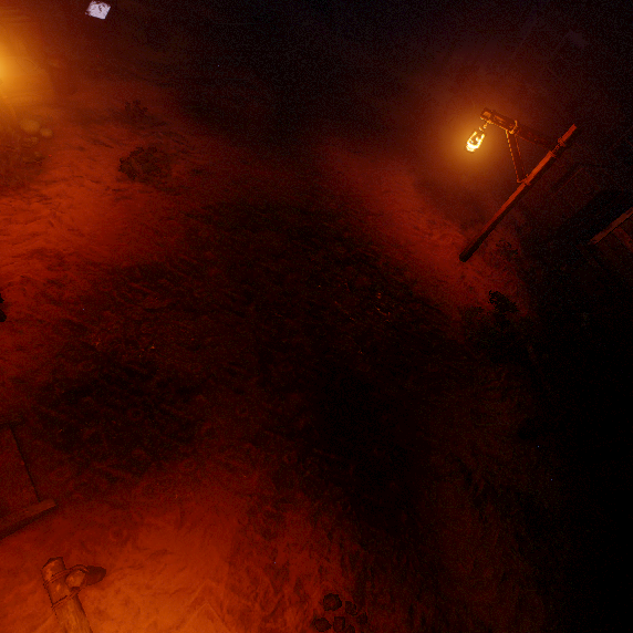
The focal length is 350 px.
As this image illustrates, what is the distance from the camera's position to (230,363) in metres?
5.63

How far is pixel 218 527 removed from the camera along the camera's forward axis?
4.43 m

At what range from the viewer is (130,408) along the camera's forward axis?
4912 millimetres

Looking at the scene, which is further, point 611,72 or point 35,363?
point 611,72

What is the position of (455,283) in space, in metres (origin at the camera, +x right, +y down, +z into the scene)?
(3.22, -0.76, 8.07)

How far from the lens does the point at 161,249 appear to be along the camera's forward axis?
21.2 feet

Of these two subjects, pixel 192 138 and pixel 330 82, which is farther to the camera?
pixel 330 82

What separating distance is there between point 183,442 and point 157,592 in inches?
63.8

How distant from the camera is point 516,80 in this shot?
36.5 ft

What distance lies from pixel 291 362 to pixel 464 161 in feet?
31.7

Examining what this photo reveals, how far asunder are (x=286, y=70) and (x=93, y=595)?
43.8 feet

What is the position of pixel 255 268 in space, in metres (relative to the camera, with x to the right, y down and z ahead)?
(-1.15, -0.91, 6.78)

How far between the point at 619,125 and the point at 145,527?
14757 millimetres

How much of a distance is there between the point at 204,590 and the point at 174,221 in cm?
583

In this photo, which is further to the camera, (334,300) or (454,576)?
(334,300)

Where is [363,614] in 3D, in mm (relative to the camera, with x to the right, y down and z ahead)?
(579, 3638, 4266)

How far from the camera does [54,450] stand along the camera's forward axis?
4.44 metres

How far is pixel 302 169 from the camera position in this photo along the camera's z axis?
8.88 metres

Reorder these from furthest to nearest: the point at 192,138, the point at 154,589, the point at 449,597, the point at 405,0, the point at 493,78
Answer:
the point at 405,0, the point at 493,78, the point at 192,138, the point at 449,597, the point at 154,589

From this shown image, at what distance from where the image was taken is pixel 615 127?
1012 centimetres

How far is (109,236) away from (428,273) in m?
6.41

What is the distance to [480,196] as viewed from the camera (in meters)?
10.5

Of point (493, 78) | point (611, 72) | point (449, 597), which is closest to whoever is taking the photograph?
point (449, 597)
